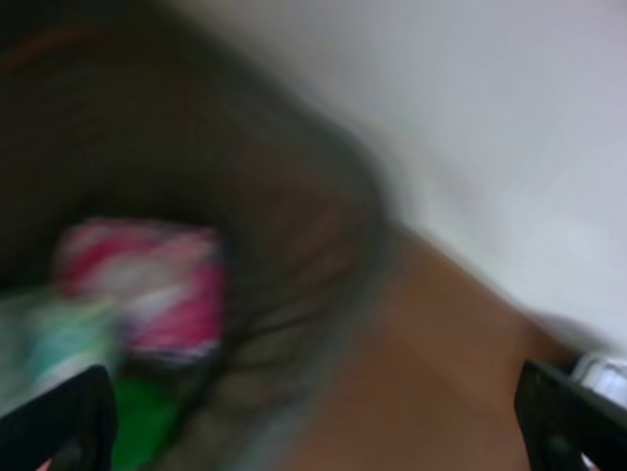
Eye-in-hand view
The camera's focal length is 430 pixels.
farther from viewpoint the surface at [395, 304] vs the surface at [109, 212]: surface at [395, 304]
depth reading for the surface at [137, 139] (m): 0.419
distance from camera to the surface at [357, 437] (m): 0.491
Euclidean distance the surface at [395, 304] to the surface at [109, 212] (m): 0.365
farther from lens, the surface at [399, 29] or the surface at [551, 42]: surface at [399, 29]
